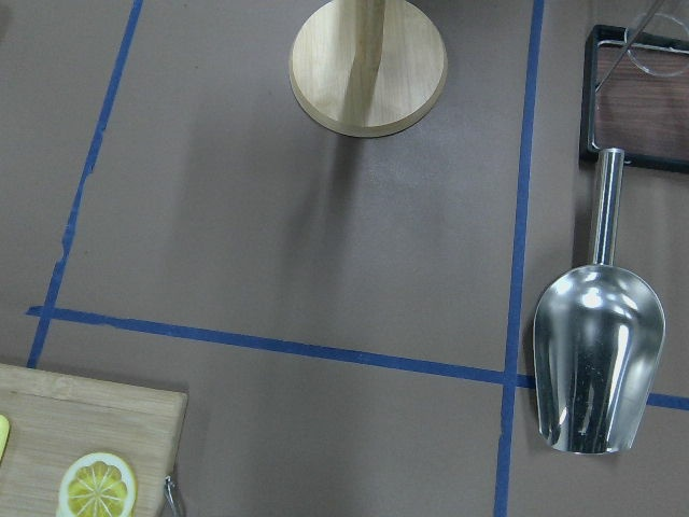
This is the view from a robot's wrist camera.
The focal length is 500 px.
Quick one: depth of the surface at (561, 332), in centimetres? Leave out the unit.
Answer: 38.8
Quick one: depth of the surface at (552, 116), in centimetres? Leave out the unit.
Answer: 46.5
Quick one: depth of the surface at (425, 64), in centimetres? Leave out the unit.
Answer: 46.8
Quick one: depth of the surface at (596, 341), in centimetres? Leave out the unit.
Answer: 38.0
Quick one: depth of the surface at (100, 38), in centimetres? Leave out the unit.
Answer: 50.1
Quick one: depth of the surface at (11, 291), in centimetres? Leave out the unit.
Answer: 44.1
